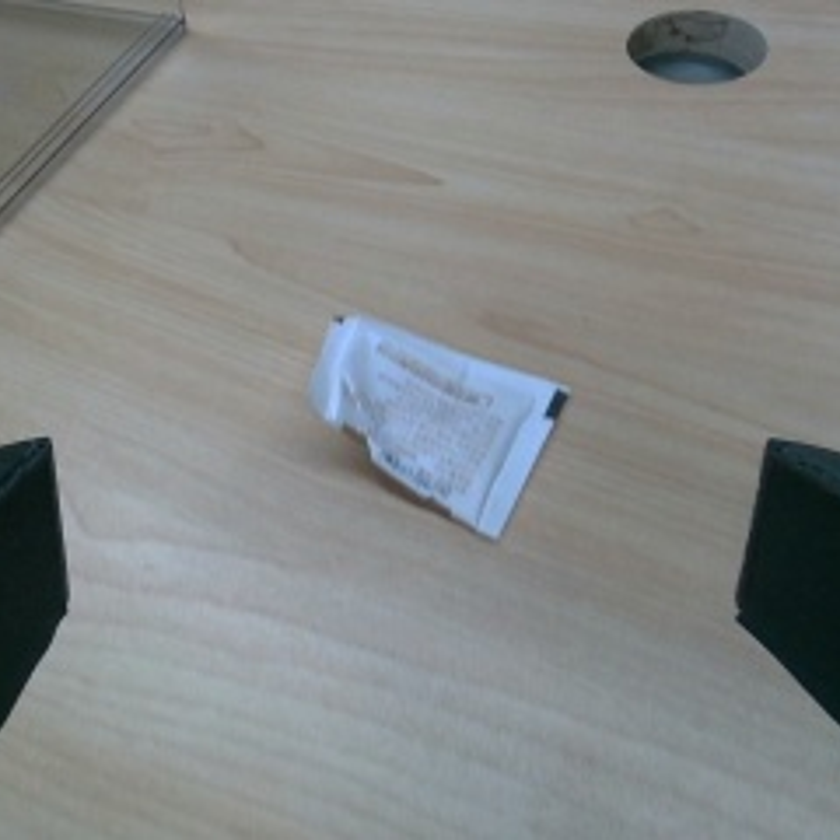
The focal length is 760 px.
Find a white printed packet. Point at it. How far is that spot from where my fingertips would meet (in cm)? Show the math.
Where the fingertips would meet: pixel (394, 463), depth ≈ 11.2 cm
White printed packet: pixel (453, 414), depth ≈ 20.4 cm
Forward = object depth - fingertip depth = 20.4 - 11.2 = 9.2 cm
Right of the fingertips ≈ 2.3 cm
Down from the fingertips ≈ -0.8 cm
Total distance = √(forward² + right² + down²) = √(9.2² + 2.3² + (-0.8)²) = 9.5 cm
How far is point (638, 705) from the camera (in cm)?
16.4
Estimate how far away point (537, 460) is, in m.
0.200
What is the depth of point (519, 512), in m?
0.192
